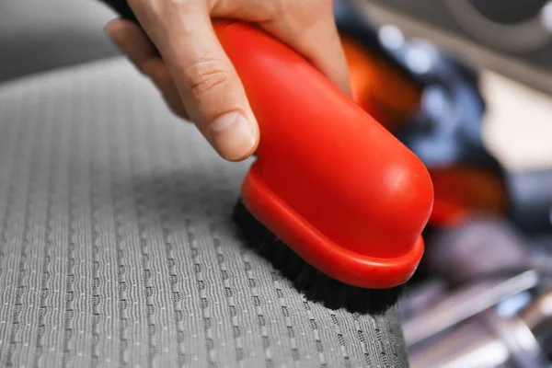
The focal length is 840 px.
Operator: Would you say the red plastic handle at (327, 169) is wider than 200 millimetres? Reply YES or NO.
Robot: NO
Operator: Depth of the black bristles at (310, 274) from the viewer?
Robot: 338 millimetres
